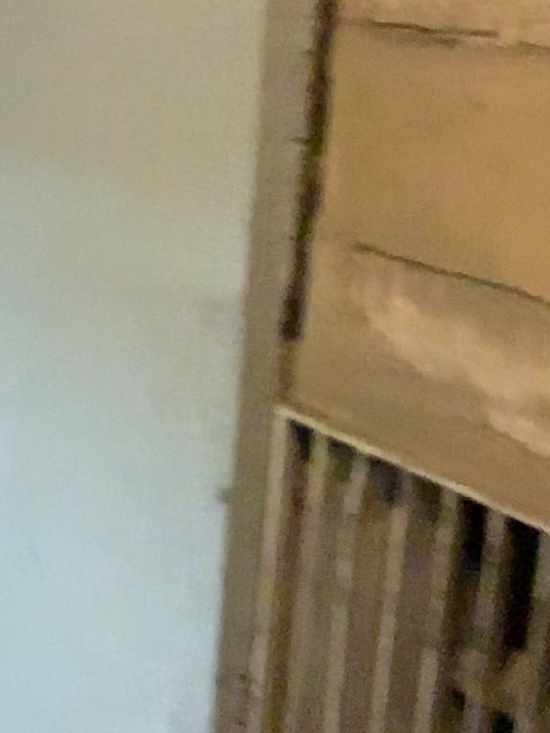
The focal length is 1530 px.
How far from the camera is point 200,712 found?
1.61 meters

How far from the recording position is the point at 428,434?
135 centimetres

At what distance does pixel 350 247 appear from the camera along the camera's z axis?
1.39m

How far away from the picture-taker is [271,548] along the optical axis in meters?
1.49

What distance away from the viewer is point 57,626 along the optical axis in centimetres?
184

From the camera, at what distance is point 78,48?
1630 millimetres

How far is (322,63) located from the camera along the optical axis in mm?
1383

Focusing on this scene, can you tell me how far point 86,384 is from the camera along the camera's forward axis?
171cm

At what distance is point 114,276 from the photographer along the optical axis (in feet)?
5.33
